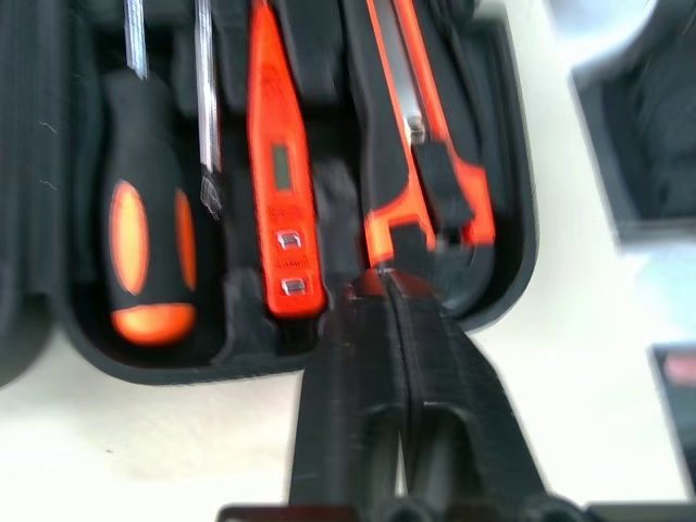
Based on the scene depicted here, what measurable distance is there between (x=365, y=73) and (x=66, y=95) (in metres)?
0.091

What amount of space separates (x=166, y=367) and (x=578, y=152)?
16.3 centimetres

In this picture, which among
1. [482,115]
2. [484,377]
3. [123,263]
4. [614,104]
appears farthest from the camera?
[614,104]

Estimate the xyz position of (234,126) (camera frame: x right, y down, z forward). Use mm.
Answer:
(-37, -45, 142)

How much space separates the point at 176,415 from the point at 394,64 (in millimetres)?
133

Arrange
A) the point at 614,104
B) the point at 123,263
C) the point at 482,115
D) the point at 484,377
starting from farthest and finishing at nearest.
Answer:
1. the point at 614,104
2. the point at 482,115
3. the point at 123,263
4. the point at 484,377

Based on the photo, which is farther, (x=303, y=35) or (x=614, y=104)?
(x=614, y=104)

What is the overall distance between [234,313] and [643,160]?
0.386m

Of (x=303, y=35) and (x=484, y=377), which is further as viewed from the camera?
(x=303, y=35)

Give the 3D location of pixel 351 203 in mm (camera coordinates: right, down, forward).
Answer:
(1, -18, 133)

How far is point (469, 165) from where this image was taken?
130mm

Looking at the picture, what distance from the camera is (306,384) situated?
0.208 ft

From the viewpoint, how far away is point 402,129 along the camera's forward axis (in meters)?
0.130

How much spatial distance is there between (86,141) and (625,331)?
193 millimetres

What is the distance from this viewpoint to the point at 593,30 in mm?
344

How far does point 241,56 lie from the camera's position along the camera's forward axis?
14.3 cm

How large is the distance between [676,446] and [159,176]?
196 millimetres

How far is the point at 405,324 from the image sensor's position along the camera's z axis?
0.229ft

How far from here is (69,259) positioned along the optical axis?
0.120 metres

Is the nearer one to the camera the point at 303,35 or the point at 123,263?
the point at 123,263

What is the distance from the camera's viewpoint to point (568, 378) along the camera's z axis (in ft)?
0.496

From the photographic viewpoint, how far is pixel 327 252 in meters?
0.129

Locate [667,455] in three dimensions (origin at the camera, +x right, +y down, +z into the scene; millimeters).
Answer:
(112, 68, 150)
